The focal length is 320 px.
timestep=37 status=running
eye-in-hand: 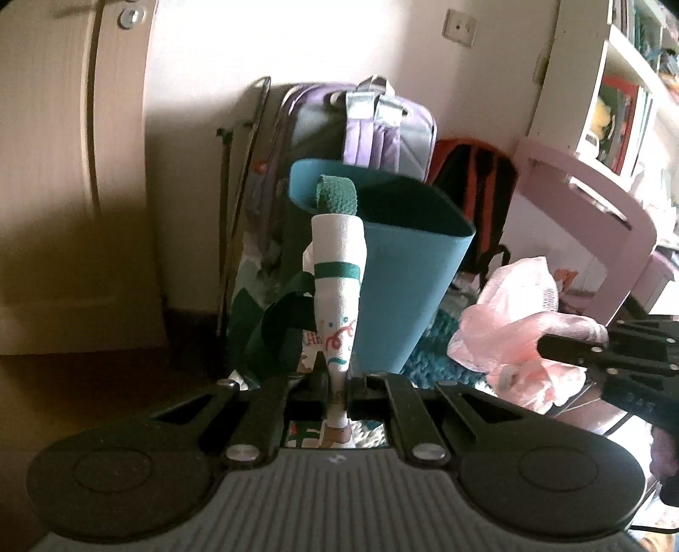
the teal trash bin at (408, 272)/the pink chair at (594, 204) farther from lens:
The pink chair.
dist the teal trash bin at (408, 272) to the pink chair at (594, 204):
0.55 m.
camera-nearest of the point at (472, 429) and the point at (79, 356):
The point at (472, 429).
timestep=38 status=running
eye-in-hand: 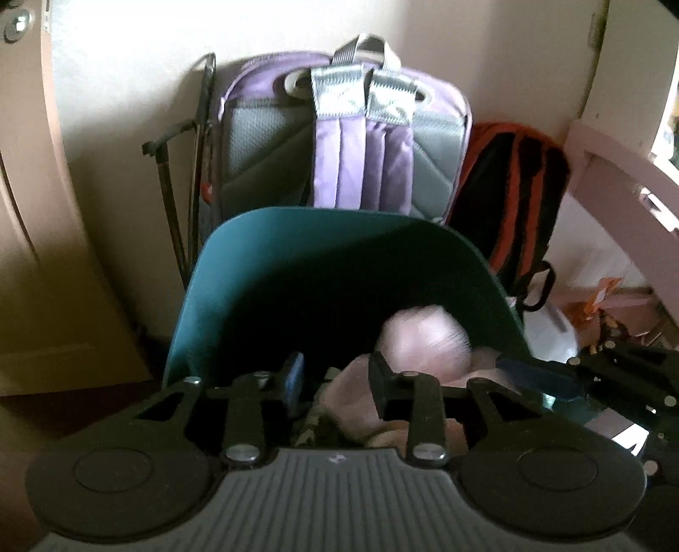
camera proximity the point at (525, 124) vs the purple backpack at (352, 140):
The purple backpack at (352, 140).
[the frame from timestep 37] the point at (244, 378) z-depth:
0.45 m.
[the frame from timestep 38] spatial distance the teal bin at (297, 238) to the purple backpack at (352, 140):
0.11 m.
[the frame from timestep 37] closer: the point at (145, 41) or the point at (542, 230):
The point at (145, 41).
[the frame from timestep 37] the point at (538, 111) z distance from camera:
0.66 m.
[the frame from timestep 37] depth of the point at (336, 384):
0.11 m.
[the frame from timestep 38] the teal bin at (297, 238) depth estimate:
0.29 m.
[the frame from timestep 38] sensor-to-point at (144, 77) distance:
0.36 m.
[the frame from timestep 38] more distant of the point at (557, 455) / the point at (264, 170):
The point at (264, 170).
